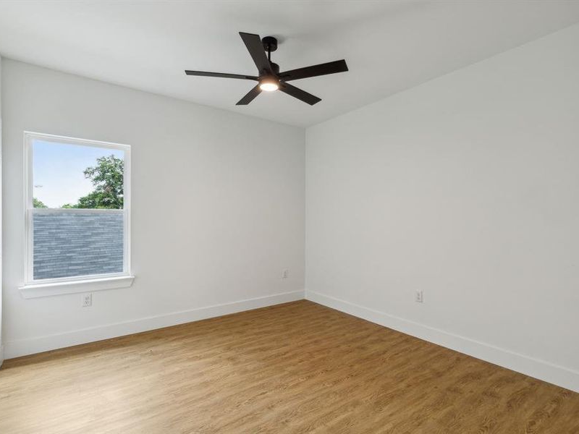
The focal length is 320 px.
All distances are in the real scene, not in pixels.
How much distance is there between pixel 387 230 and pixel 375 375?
68.9 inches

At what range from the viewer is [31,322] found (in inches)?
121

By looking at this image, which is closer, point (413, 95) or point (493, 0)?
point (493, 0)

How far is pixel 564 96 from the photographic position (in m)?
2.48

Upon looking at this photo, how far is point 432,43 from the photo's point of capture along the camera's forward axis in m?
2.68

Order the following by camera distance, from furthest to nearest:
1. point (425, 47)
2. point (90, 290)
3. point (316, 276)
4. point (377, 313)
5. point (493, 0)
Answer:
point (316, 276) → point (377, 313) → point (90, 290) → point (425, 47) → point (493, 0)

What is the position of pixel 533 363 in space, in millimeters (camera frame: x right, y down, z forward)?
(2028, 1220, 2622)

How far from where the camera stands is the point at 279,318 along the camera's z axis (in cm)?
413

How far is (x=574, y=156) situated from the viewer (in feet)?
7.99

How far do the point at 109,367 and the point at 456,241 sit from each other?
3.45m

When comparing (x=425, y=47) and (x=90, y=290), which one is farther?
(x=90, y=290)

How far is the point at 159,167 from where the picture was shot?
3815mm

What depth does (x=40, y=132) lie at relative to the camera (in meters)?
3.13

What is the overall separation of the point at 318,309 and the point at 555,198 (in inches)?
119

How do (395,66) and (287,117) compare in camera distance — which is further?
(287,117)

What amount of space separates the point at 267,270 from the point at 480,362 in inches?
111

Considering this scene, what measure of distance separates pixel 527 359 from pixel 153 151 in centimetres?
426

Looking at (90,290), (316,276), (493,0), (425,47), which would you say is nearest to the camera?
(493,0)

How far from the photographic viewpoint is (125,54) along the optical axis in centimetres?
289

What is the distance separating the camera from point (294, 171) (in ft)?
16.5

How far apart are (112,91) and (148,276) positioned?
210 centimetres

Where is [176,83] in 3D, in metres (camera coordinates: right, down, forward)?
(-1.23, -1.45, 3.48)

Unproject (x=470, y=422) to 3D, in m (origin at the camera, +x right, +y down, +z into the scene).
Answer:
(1.18, 1.34, 2.05)
